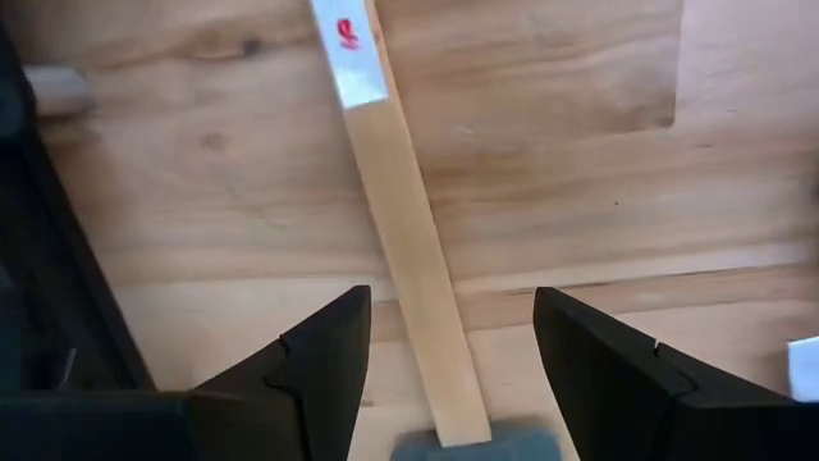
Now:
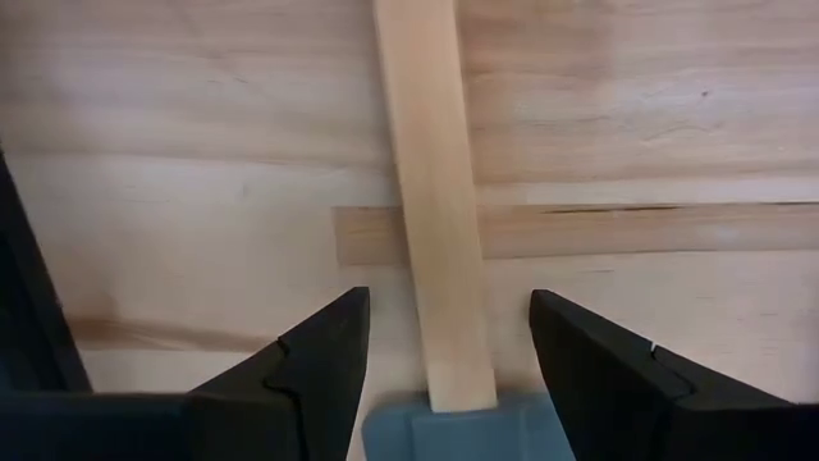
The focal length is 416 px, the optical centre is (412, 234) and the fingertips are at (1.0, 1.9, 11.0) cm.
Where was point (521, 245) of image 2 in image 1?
[493, 318]
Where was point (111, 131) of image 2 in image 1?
[182, 264]
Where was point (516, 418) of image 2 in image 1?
[508, 449]
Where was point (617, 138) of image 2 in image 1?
[556, 239]
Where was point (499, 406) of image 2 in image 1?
[493, 440]
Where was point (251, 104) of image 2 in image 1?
[280, 239]
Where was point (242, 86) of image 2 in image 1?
[272, 228]
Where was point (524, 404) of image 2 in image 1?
[514, 436]
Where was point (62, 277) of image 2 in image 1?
[156, 368]
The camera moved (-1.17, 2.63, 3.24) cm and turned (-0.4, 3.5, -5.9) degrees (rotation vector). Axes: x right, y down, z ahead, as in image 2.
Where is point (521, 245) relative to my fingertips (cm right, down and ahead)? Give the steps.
Same point in image 1: (493, 318)
Lens distortion: small
Without the rotation = (493, 318) rotated by (0.4, -3.5, 5.9) degrees = (458, 321)
Shift in y = 321 − 245 = 76 px
Pixels from centre = 321 − 234 = 87 px
Depth = (focal length × move down − pixels from centre × move ahead) ÷ shift = (416 × 2.63 − 87 × 3.24) ÷ 76 = (1094.08 − 281.88) ÷ 76 = 812.2 ÷ 76 = 10.7 cm
Right of the camera = (x − centre x) × depth ÷ focal length = (521 − 412) × 10.7 ÷ 416 = 2.8 cm
Down from the camera = (y − centre y) × depth ÷ focal length = (245 − 234) × 10.7 ÷ 416 = 0.3 cm
Offset = (right, down, depth) − fingertips = (2.8, 0.3, 10.7) − (1.0, 1.9, 11.0) = (1.8, -1.6, -0.3) cm
Between the fingers? maybe
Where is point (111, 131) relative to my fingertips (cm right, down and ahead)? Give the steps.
Same point in image 1: (182, 264)
Lens distortion: small
Without the rotation = (182, 264) rotated by (0.4, -3.5, 5.9) degrees = (146, 236)
Shift in y = 236 − 131 = 105 px
Pixels from centre = 236 − 234 = 2 px
Depth = (focal length × move down − pixels from centre × move ahead) ÷ shift = (416 × 2.63 − 2 × 3.24) ÷ 105 = (1094.08 − 6.48) ÷ 105 = 1087.6 ÷ 105 = 10.4 cm
Right of the camera ≈ -7.7 cm
Down from the camera ≈ -2.6 cm
Offset = (right, down, depth) − fingertips = (-7.7, -2.6, 10.4) − (1.0, 1.9, 11.0) = (-8.7, -4.5, -0.6) cm
Between the fingers? no
